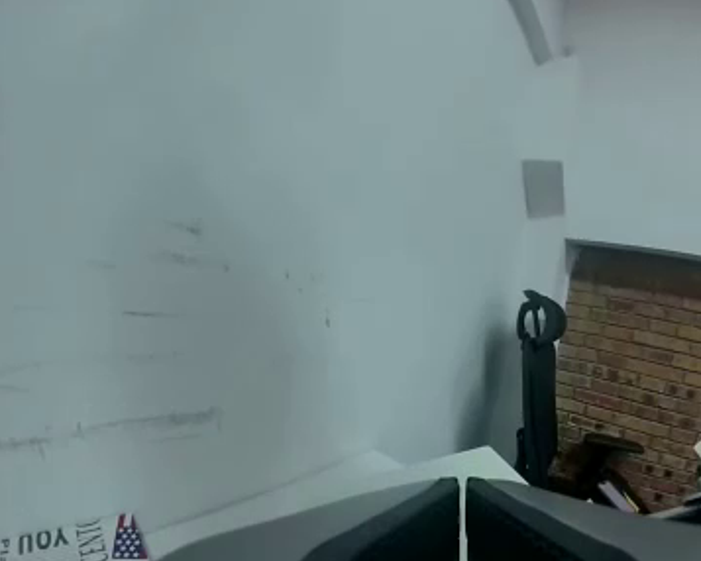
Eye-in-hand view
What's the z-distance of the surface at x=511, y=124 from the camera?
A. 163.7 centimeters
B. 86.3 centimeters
B

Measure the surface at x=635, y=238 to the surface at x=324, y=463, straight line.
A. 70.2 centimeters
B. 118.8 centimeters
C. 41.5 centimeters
B

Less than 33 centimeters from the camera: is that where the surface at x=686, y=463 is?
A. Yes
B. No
B

